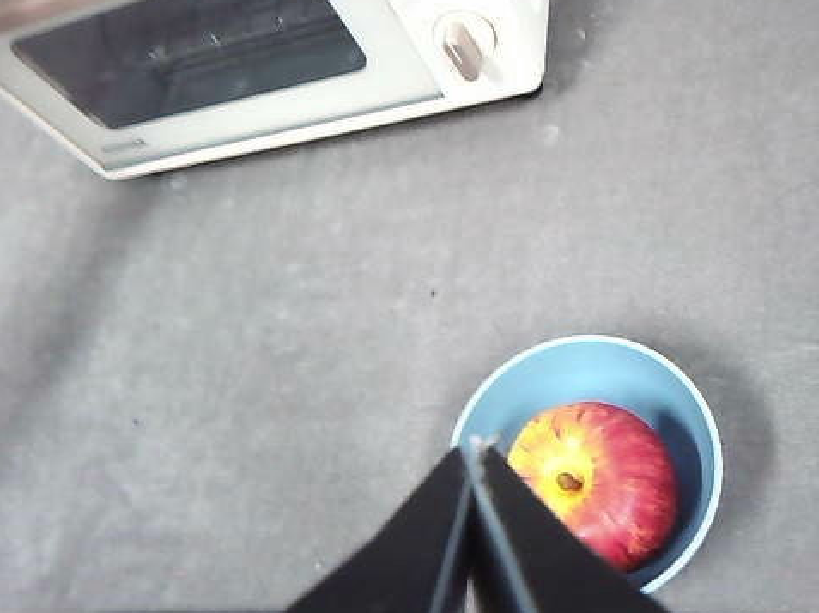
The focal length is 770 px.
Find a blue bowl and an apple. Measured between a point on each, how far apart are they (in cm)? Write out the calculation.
Blue bowl: at (570, 370), depth ≈ 37.6 cm
Apple: at (589, 457), depth ≈ 32.0 cm
Gap in the image plane ≈ 3.2 cm
Depth gap = 37.6 - 32.0 = 5.6 cm
Total distance = sqrt(gap in the image plane^2 + depth gap^2) = sqrt(3.2^2 + 5.6^2) = 6.4 cm
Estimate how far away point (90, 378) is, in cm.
54.9
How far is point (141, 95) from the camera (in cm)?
53.7
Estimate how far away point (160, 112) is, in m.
0.551
